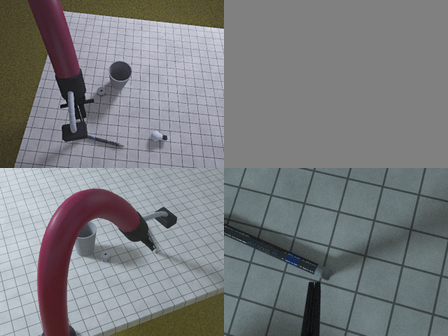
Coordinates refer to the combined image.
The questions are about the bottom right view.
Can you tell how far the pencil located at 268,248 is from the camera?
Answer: about 12.6 cm
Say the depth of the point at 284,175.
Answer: about 14.3 cm
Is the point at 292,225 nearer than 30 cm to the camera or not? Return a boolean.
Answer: true
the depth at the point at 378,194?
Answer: about 14.3 cm
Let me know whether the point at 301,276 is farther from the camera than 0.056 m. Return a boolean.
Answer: true
